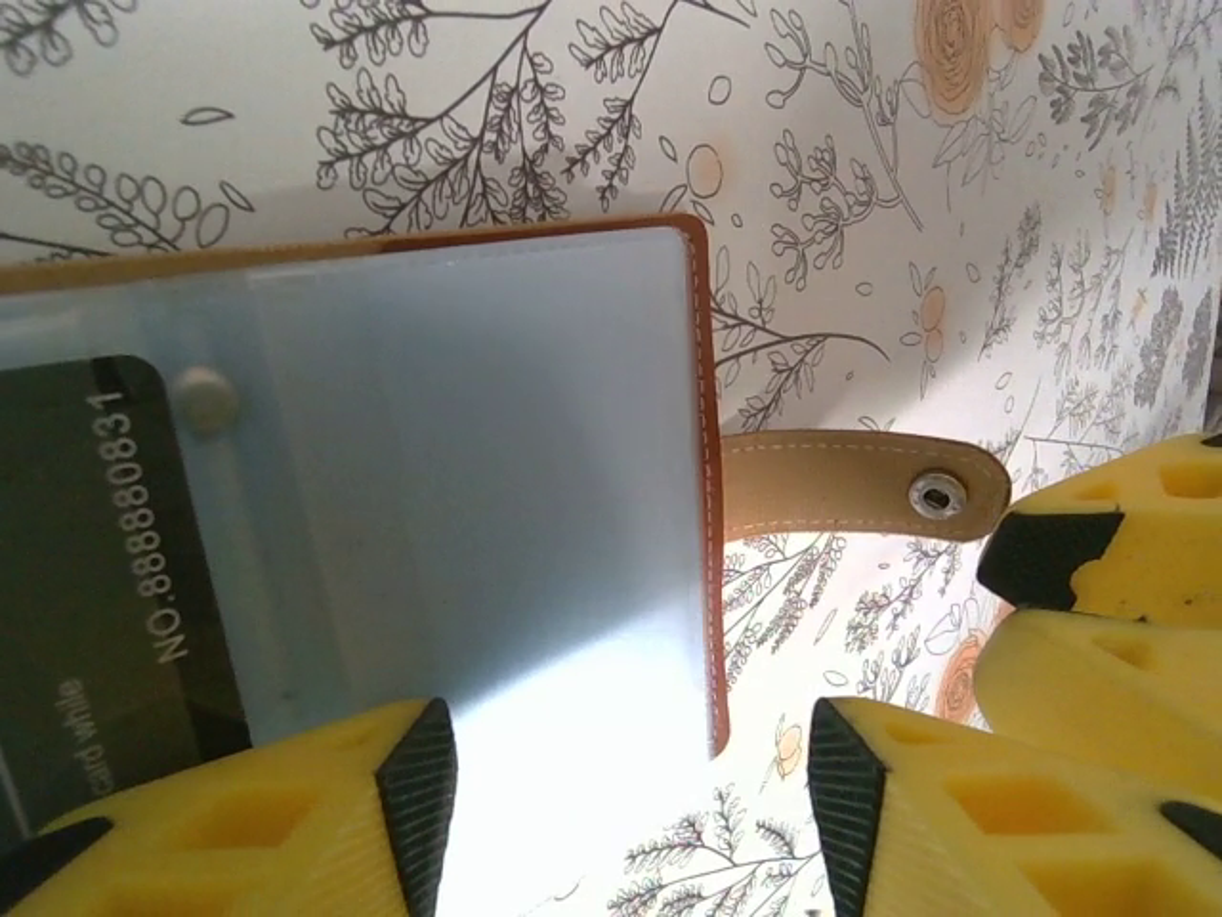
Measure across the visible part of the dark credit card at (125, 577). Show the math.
Physical size ≈ 4.1 cm
Endpoints: (125, 358), (125, 788)
Size in the image = 788 − 358 = 430 px
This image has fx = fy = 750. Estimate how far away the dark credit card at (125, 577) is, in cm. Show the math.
Depth = focal length × physical size ÷ size in the image = 750 × 4.1 ÷ 430 = 7.2 cm
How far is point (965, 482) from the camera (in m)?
0.132
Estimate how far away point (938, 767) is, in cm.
7.1
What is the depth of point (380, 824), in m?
0.069
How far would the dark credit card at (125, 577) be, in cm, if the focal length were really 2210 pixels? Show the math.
Depth = focal length × physical size ÷ size in the image = 2210 × 4.1 ÷ 430 = 21.1 cm
